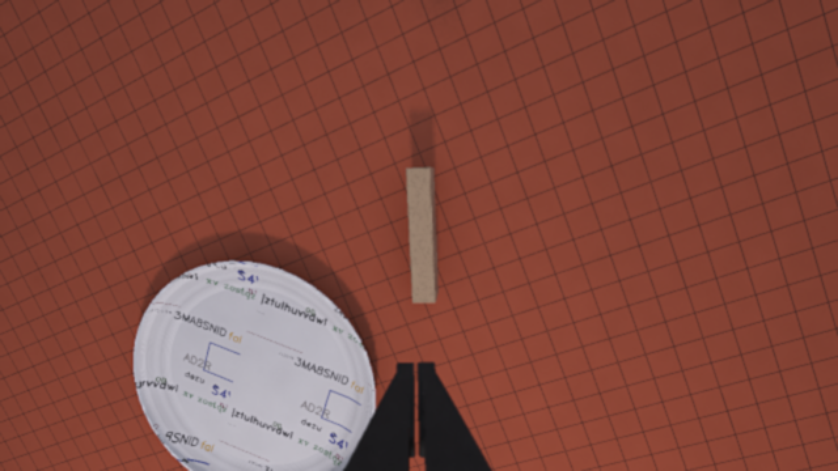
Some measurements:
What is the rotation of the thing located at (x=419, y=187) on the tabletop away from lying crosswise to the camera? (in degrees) 87
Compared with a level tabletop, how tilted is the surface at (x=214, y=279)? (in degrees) 19
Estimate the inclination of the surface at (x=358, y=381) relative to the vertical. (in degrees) 74
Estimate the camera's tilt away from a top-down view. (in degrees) 12
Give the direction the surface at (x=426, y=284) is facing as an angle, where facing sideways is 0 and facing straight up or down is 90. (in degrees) 89
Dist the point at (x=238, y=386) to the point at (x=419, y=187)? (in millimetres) 197
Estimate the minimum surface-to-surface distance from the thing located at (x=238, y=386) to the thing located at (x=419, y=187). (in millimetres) 46
